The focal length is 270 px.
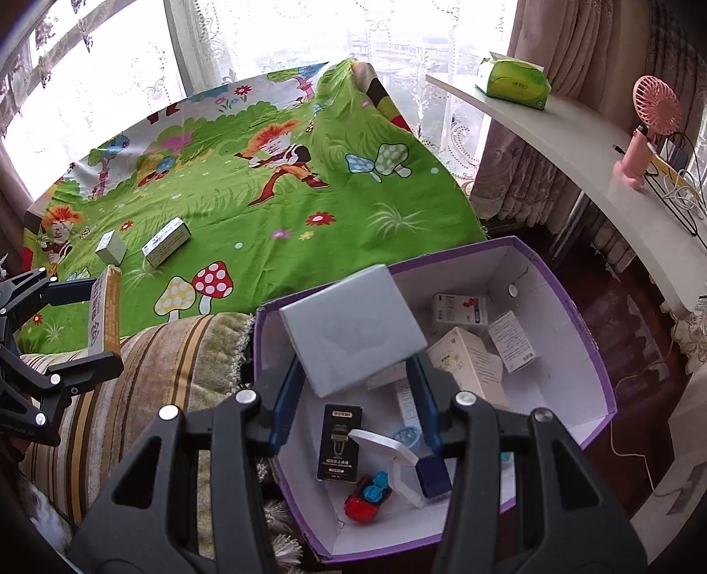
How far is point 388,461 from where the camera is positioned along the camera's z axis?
0.238 meters

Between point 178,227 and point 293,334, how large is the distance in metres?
0.322

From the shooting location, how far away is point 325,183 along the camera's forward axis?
0.378 m

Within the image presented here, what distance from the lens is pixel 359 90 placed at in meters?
0.382

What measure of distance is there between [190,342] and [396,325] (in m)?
0.178

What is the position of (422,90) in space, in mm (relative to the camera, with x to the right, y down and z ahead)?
(182, -517, 624)

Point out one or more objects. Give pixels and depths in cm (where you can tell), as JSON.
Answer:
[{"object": "red toy car", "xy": [369, 497], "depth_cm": 20.0}, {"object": "black carton", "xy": [339, 442], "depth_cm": 23.2}, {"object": "purple storage box", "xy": [592, 375]}]

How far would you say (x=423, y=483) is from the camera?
0.212 m

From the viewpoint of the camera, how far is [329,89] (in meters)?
0.440

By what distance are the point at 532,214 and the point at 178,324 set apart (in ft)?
4.031

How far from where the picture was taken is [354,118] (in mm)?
393

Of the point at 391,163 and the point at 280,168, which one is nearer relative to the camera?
the point at 391,163

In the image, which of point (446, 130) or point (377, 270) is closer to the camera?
point (377, 270)

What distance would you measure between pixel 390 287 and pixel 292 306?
3.4 centimetres

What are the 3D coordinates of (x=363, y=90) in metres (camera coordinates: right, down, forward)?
(0.010, -0.306, 0.377)

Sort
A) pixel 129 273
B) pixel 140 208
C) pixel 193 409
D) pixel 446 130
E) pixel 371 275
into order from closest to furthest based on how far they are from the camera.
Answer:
pixel 371 275 → pixel 193 409 → pixel 129 273 → pixel 140 208 → pixel 446 130

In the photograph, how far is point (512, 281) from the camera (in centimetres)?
31.3

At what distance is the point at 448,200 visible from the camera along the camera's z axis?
315 mm
